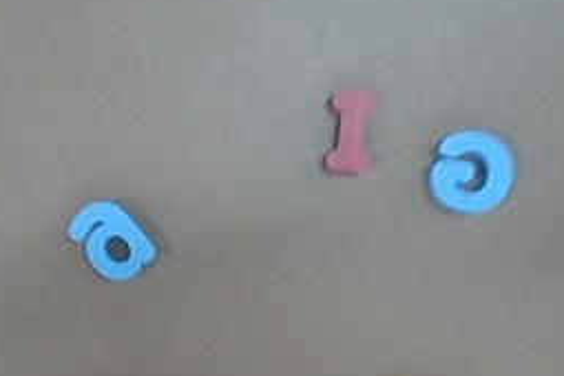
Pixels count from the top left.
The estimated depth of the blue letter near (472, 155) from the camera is 33.9 centimetres.
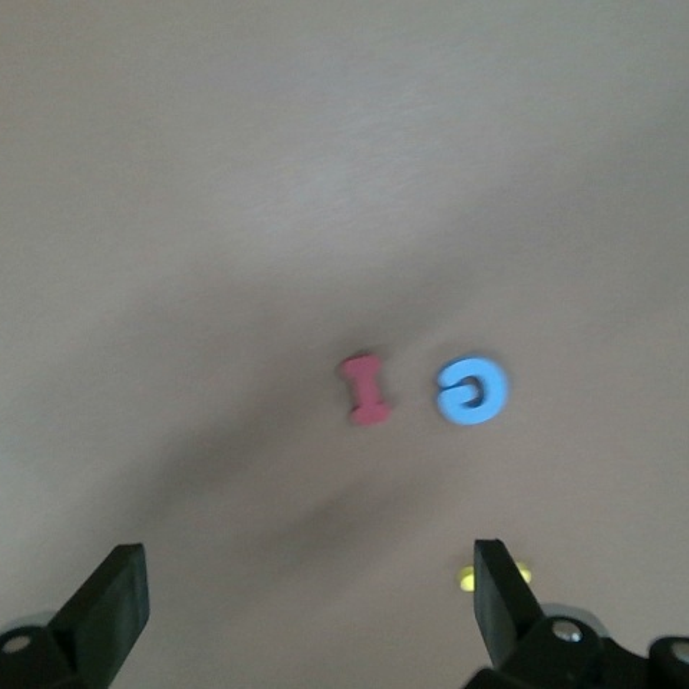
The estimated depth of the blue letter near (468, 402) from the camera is 26.3 centimetres.
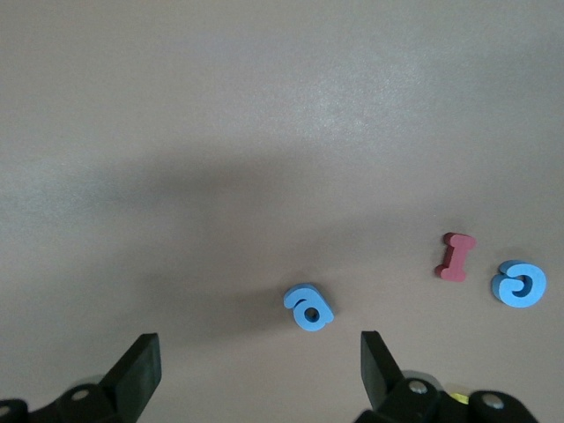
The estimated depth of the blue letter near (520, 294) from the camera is 23.2 centimetres.
